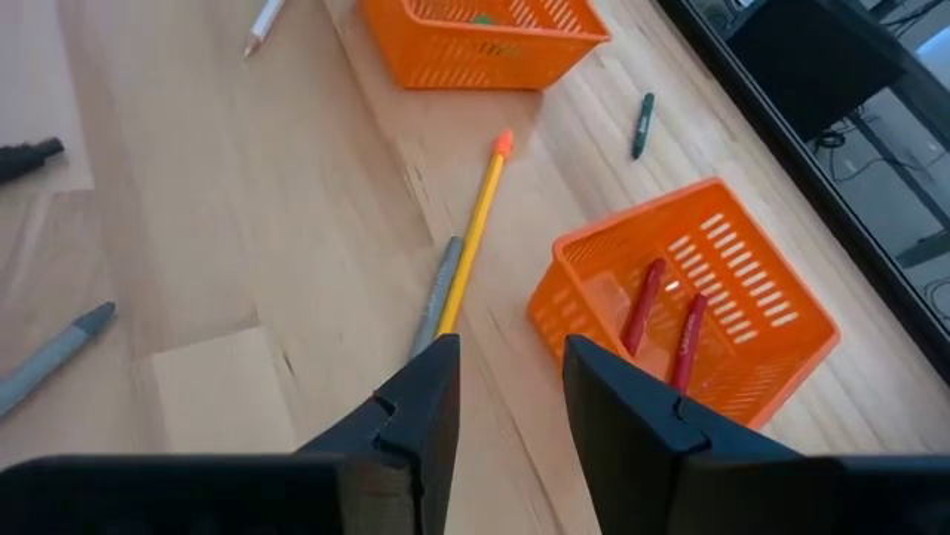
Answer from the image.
> From the camera's view, would pushing the grey crayon at (64, 347) on its left side make it slide toward the long yellow pencil at (506, 140)?
yes
> If a person has spotted the long yellow pencil at (506, 140), is looking leftward in the picture the right advice for finding the grey crayon at (64, 347)?
yes
> Reading the picture downward from its upper edge, which comes last, the long yellow pencil at (506, 140) or the grey crayon at (64, 347)?
the grey crayon
